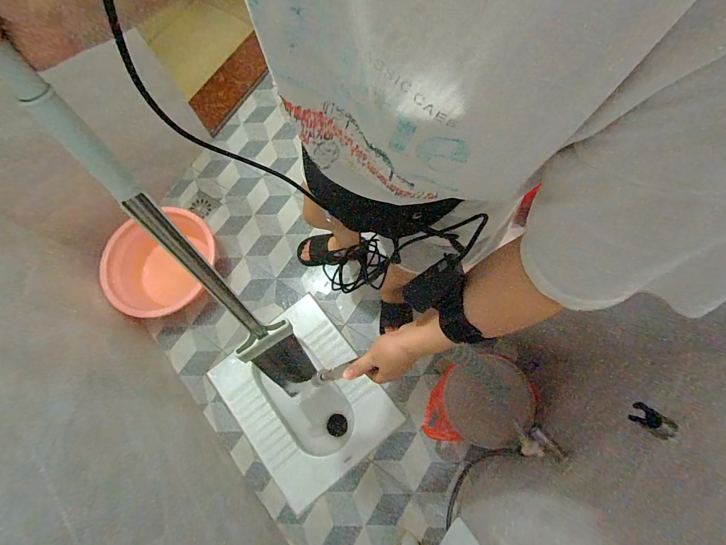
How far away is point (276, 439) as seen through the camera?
3.561ft

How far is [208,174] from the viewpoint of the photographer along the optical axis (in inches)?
53.51

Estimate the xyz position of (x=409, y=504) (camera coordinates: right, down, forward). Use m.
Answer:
(0.136, 0.673, 1.008)

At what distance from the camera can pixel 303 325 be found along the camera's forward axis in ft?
3.82

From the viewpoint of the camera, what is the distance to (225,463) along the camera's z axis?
1.01 metres

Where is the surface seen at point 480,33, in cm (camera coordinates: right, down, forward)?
(5.4, -11.1, 16.1)

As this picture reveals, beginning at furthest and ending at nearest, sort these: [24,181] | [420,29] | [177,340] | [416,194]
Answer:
[177,340], [24,181], [416,194], [420,29]

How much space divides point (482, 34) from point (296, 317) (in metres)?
1.08

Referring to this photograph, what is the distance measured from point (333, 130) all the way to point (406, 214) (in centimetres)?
17.2

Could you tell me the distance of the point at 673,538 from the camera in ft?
1.45

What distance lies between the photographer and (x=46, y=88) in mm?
287

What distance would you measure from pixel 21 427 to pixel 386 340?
622 millimetres

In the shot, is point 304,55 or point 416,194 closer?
point 304,55

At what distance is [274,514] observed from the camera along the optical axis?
3.325 ft

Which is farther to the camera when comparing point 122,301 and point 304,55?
point 122,301

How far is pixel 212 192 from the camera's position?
1.33 metres

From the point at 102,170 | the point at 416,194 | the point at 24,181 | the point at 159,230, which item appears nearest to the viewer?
the point at 416,194

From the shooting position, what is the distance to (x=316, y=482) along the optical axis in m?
1.05

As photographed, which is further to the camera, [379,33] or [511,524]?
[511,524]

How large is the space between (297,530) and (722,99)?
4.046ft

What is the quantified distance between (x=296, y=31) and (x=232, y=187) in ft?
3.99

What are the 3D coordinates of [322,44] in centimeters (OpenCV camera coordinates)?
(-2.6, -14.5, 22.1)

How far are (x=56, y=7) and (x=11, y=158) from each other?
3.003 ft
